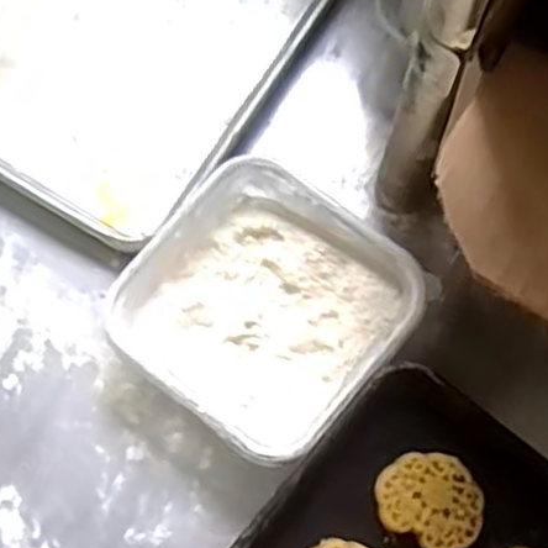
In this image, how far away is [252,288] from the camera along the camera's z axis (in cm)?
59.0

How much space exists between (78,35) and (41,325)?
21.6cm

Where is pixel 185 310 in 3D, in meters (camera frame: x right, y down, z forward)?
(-0.057, 0.024, 0.581)

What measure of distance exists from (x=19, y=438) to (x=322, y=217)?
0.246 metres

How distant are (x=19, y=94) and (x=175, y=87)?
0.112m

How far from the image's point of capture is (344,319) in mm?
572

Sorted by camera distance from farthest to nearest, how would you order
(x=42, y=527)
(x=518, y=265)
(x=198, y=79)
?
(x=198, y=79) → (x=42, y=527) → (x=518, y=265)

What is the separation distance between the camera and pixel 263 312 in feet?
1.913

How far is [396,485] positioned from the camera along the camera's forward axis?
19.93 inches

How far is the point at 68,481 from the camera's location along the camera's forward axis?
0.577 metres

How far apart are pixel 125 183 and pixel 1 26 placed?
153 mm

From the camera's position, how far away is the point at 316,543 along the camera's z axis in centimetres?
51.1

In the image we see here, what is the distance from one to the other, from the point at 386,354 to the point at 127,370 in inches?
6.87

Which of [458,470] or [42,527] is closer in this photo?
[458,470]

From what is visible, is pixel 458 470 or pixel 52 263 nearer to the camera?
pixel 458 470

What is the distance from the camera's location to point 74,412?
589 mm

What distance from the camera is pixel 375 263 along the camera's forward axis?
575mm

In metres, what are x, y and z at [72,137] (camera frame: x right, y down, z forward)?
(-0.143, -0.096, 0.640)

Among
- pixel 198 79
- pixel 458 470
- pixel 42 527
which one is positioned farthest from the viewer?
pixel 198 79

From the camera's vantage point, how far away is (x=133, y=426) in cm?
58.6

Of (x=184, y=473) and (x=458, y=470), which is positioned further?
(x=184, y=473)

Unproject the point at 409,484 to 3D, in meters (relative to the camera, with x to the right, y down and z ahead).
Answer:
(0.077, 0.120, 0.505)

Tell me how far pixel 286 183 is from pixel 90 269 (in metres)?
0.149
